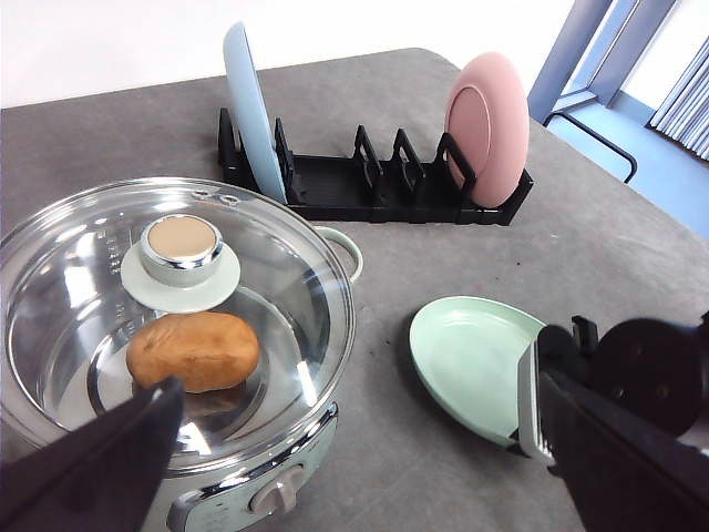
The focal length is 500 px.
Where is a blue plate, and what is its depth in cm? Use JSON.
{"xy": [252, 111], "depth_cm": 50.7}
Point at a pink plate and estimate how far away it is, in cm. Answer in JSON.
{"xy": [486, 128], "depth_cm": 62.5}
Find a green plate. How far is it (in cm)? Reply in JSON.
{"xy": [470, 360], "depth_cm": 54.8}
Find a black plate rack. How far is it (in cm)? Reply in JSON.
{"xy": [367, 190], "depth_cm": 69.8}
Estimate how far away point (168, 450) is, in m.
0.10
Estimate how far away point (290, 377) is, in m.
0.43
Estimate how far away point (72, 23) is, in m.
0.64
